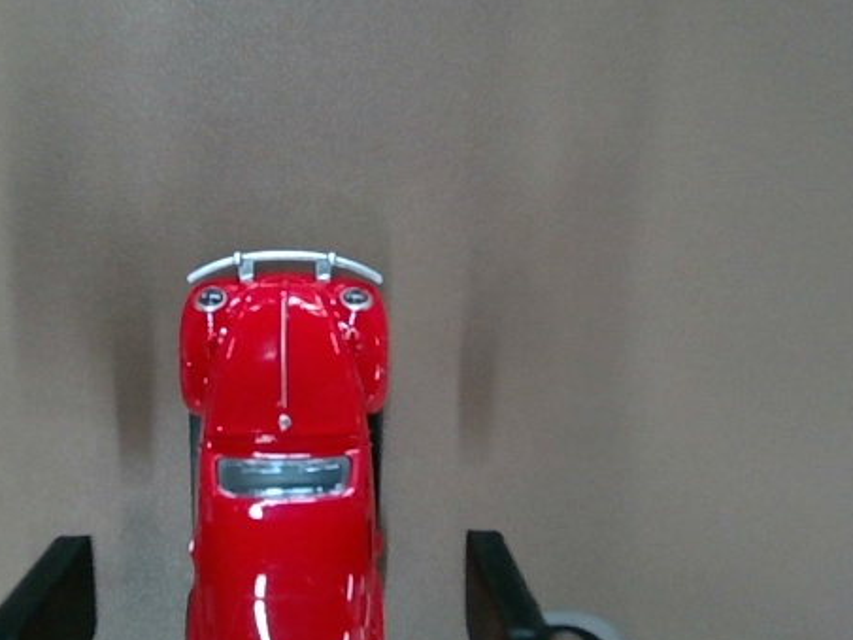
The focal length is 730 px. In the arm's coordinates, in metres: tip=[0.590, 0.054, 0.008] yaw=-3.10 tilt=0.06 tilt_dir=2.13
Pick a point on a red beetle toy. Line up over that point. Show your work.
Red beetle toy: at (282, 501)
Spot straight below the gripper: (282, 556)
Error right in the image: about 0.002 m
Error up in the image: about 0.023 m
Image right, in the arm's axes = (cos(yaw), sin(yaw)) = (cos(-3.10), sin(-3.10)) = (-0.999, -0.042)
Image up, in the arm's axes = (-sin(yaw), cos(yaw)) = (0.042, -0.999)
Move = error right * image right + error up * image up = 0.002 * (-0.999, -0.042) + 0.023 * (0.042, -0.999) = (-0.001, -0.023) m
Target = tip + move = (0.590, 0.054) + (-0.001, -0.023) = (0.589, 0.031) m
Length of the move = sqrt((-0.001)^2 + (-0.023)^2) = 0.023 m
Already lined up (within 0.02 m)? 0.023 >= 0.02, so no
